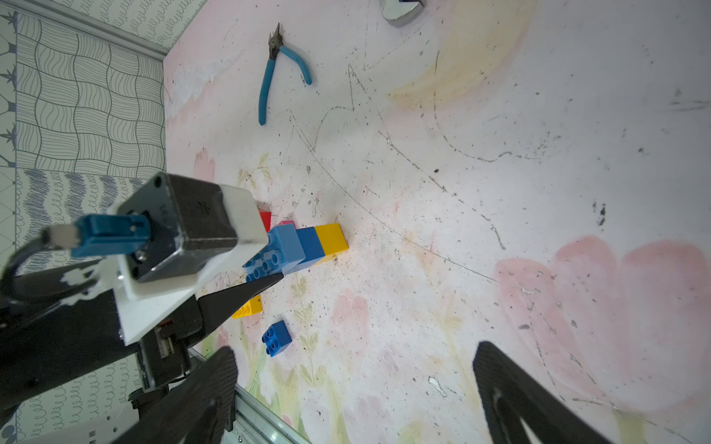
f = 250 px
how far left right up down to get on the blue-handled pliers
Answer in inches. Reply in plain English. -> You'd go 4.2 inches left and 5.2 inches up.
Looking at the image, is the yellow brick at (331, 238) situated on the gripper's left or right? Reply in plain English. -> Easy: left.
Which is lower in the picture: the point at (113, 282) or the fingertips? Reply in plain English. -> In the picture, the fingertips appear lower than the point at (113, 282).
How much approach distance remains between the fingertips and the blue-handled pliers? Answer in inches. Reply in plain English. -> The blue-handled pliers are 13.6 inches ahead.
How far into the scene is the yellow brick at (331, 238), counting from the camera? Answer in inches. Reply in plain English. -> It's roughly 10.6 inches from the lens.
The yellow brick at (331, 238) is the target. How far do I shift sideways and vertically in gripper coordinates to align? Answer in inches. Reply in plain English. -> You'd move 0.9 inches left and 2.0 inches down.
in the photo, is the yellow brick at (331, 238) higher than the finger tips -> Yes.
